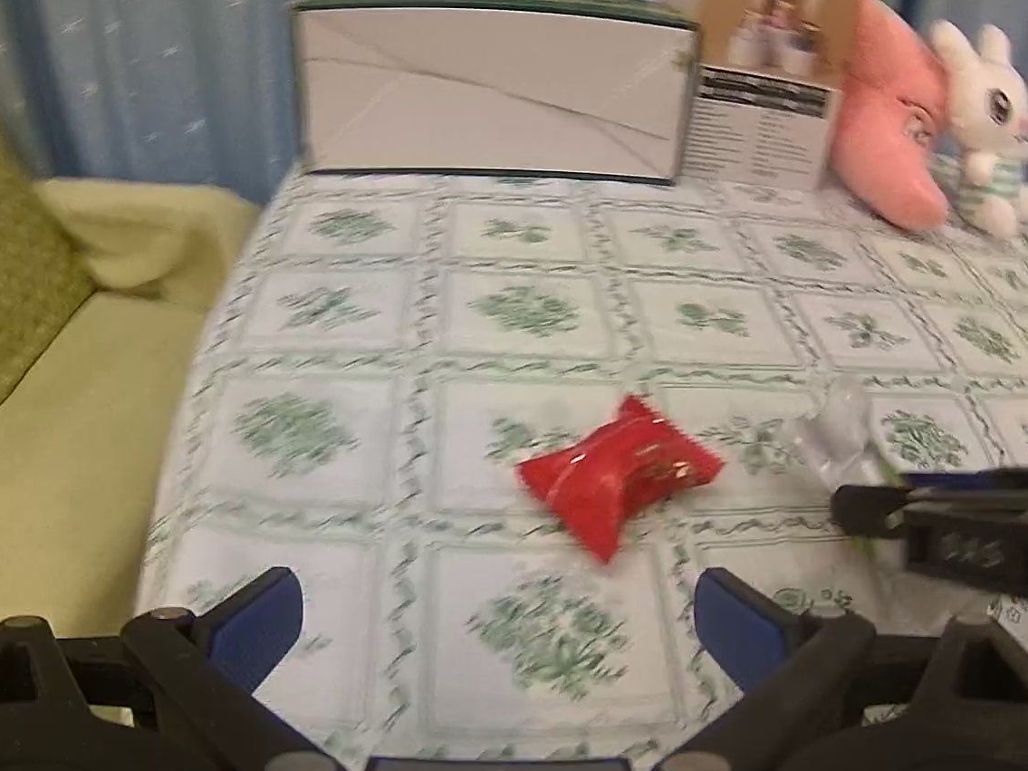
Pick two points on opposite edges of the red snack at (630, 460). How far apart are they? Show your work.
True span ≈ 5.7 cm
Edges: (558, 517), (674, 427)
Span in pixels = √((674 − 558)² + (517 − 427)²) = 147 px
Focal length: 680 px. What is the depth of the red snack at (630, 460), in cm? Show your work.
Depth = focal length × true span ÷ span in pixels = 680 × 5.7 ÷ 147 = 26.4 cm
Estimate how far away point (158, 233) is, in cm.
84.1
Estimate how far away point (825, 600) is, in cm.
23.1
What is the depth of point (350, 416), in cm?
28.7
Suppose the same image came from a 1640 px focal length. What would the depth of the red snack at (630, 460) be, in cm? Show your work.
Depth = focal length × true span ÷ span in pixels = 1640 × 5.7 ÷ 147 = 63.6 cm
